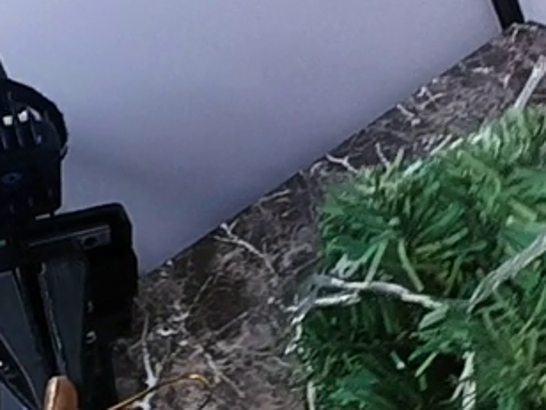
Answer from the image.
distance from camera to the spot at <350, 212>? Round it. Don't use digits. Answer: Nineteen centimetres
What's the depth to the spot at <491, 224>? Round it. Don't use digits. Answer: Seventeen centimetres
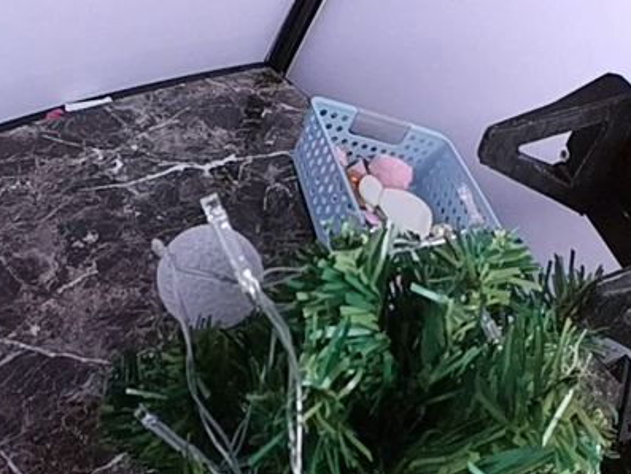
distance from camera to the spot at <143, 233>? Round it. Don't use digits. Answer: Forty-eight centimetres
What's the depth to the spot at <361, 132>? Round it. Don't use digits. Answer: Sixty-seven centimetres
